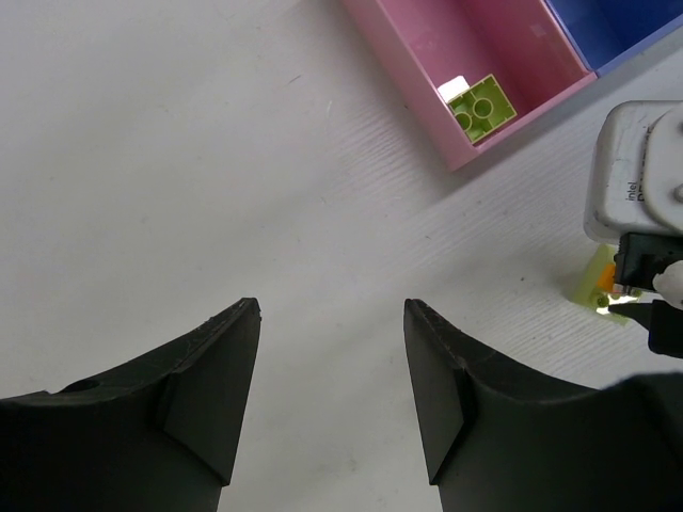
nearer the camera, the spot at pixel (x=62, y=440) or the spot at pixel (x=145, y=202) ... spot at pixel (x=62, y=440)
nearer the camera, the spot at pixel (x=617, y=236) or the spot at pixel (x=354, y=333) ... spot at pixel (x=617, y=236)
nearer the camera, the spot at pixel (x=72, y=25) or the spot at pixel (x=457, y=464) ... spot at pixel (x=457, y=464)
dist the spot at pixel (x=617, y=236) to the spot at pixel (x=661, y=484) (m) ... 0.113
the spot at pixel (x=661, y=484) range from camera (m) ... 0.033
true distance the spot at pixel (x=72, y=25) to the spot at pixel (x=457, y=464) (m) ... 0.380
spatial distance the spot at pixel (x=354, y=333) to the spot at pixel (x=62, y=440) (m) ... 0.260
